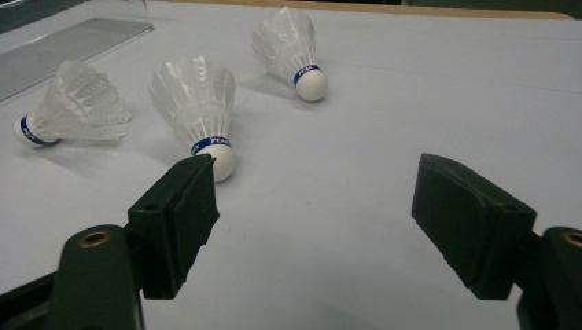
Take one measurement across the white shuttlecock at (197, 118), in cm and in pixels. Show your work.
Real size ≈ 5.1 cm
Edges: (178, 134), (234, 90)
Size in pixels = √((234 − 178)² + (134 − 90)²) = 71 px
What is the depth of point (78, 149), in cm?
23.8
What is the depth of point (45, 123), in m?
0.218
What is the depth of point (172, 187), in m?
0.075
